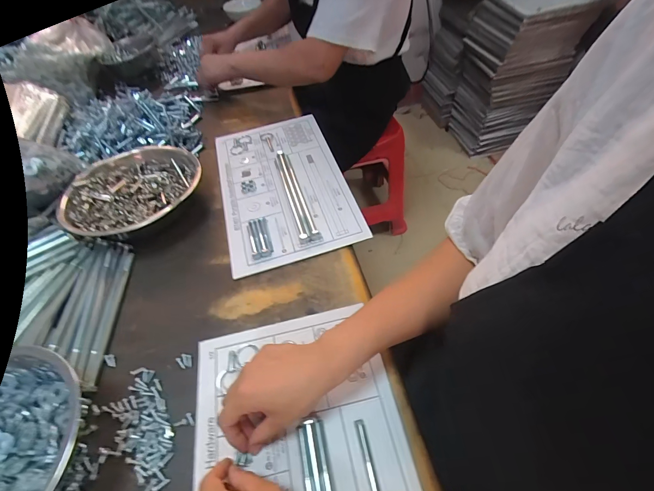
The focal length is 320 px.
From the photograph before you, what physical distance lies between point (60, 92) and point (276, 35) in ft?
2.076

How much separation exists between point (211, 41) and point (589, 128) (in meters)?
0.920

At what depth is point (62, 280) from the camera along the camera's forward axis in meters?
0.468

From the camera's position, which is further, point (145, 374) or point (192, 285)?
point (192, 285)

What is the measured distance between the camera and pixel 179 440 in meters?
0.358

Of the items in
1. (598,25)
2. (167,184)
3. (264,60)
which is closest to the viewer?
(167,184)

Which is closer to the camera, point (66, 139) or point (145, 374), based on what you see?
point (145, 374)

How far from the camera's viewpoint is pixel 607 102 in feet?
0.597

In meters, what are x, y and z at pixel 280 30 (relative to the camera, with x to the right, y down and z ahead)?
(-0.146, -0.674, 0.999)

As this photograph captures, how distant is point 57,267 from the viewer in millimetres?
475

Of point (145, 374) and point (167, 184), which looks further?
point (167, 184)

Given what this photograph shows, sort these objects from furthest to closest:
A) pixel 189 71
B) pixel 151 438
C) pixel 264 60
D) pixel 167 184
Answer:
pixel 189 71, pixel 264 60, pixel 167 184, pixel 151 438

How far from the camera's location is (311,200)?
22.42 inches

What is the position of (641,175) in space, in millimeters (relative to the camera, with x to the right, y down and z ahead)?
(163, -36, 165)

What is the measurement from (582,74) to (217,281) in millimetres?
466

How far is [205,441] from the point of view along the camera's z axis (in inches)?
13.95

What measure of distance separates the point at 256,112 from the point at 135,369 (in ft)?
2.024

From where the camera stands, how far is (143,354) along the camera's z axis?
0.419 metres

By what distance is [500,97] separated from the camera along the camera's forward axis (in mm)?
1515

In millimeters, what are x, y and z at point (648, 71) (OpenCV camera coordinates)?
(169, -92, 167)

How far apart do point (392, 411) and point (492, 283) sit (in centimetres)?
20.2

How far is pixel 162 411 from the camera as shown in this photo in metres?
0.375

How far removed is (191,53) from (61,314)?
2.882 ft
